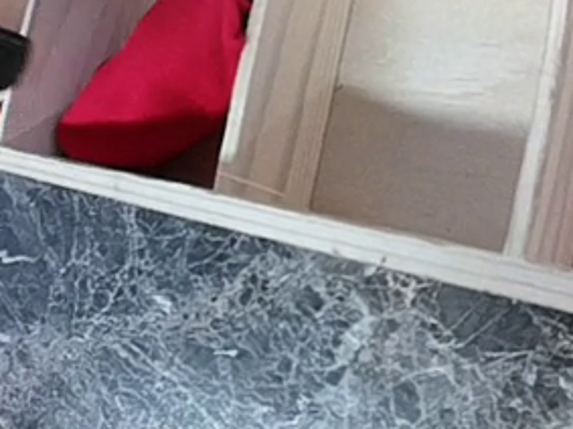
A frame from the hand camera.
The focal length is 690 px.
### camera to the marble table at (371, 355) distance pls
182 mm

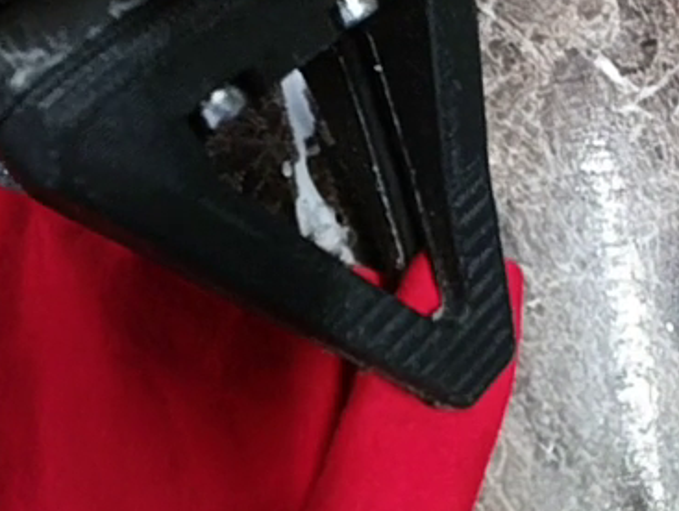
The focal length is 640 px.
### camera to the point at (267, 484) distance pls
109 mm

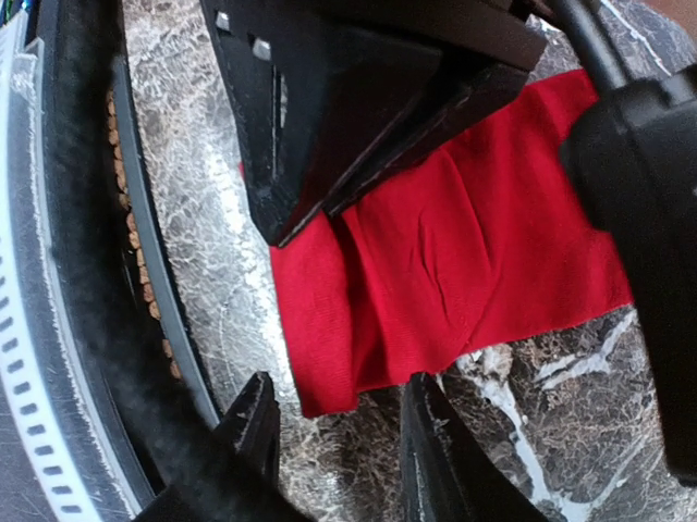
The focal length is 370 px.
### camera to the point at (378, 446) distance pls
117 mm

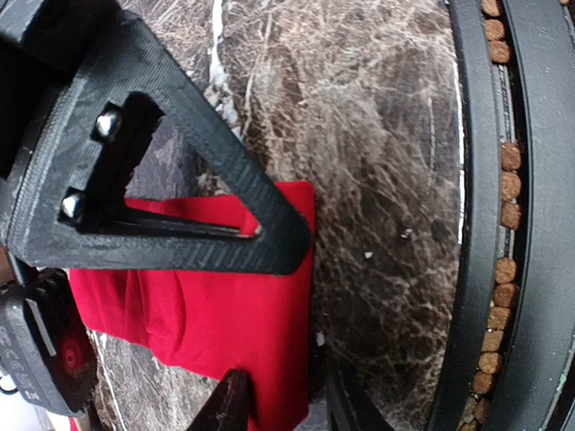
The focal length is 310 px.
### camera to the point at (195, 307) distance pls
125 mm

